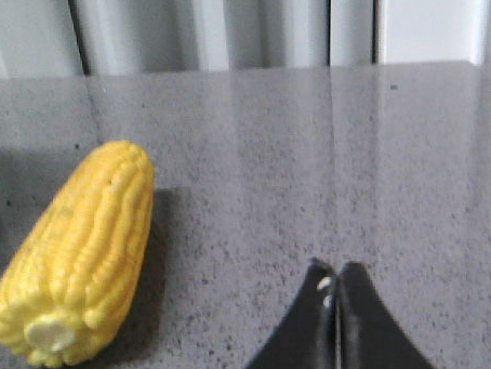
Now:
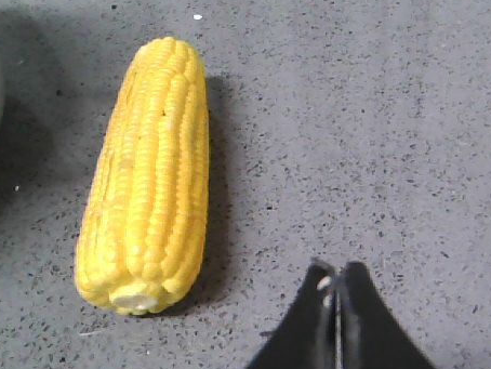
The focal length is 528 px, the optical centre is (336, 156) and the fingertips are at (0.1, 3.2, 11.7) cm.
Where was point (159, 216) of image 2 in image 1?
[91, 248]
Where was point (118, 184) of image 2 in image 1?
[55, 226]
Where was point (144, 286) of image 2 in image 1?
[64, 315]
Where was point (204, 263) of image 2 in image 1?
[131, 328]
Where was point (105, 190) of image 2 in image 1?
[41, 233]
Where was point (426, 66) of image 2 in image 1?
[360, 179]
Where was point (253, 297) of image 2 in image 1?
[179, 354]
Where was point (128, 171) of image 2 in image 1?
[67, 218]
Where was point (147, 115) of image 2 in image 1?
[94, 182]
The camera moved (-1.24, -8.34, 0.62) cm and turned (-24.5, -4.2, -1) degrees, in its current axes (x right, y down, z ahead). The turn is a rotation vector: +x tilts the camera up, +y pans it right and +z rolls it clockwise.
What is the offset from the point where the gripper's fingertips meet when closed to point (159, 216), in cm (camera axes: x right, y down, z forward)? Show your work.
Match in image 1: (91, 248)
Lens distortion: small
Without the rotation = (91, 248) rotated by (24.5, 4.2, 1) degrees = (133, 15)
Disparity in y = 15 − 216 = -201 px
Pixels from centre = 15 − 156 = -141 px
Depth = (focal length × move down − pixels from centre × move ahead) ÷ disparity = (528 × (-8.34) − (-141) × 0.62) ÷ (-201) = (-4403.52 − (-87.42)) ÷ (-201) = -4316.1 ÷ (-201) = 21.5 cm
Right of the camera = (x − centre x) × depth ÷ focal length = (159 − 336) × 21.5 ÷ 528 = -7.2 cm
Down from the camera = (y − centre y) × depth ÷ focal length = (216 − 156) × 21.5 ÷ 528 = 2.4 cm
Offset = (right, down, depth) − fingertips = (-7.2, 2.4, 21.5) − (0.1, 3.2, 11.7) = (-7.3, -0.8, 9.8) cm
Between the fingers? no
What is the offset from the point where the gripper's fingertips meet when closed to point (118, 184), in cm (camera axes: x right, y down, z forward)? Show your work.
Match in image 1: (55, 226)
Lens distortion: small
Without the rotation = (55, 226) rotated by (24.5, 4.2, 1) degrees = (95, -8)
Disparity in y = -8 − 184 = -192 px
Pixels from centre = -8 − 156 = -164 px
Depth = (focal length × move down − pixels from centre × move ahead) ÷ disparity = (528 × (-8.34) − (-164) × 0.62) ÷ (-192) = (-4403.52 − (-101.68)) ÷ (-192) = -4301.84 ÷ (-192) = 22.4 cm
Right of the camera = (x − centre x) × depth ÷ focal length = (118 − 336) × 22.4 ÷ 528 = -9.2 cm
Down from the camera = (y − centre y) × depth ÷ focal length = (184 − 156) × 22.4 ÷ 528 = 1.2 cm
Offset = (right, down, depth) − fingertips = (-9.2, 1.2, 22.4) − (0.1, 3.2, 11.7) = (-9.3, -2.0, 10.7) cm
Between the fingers? no
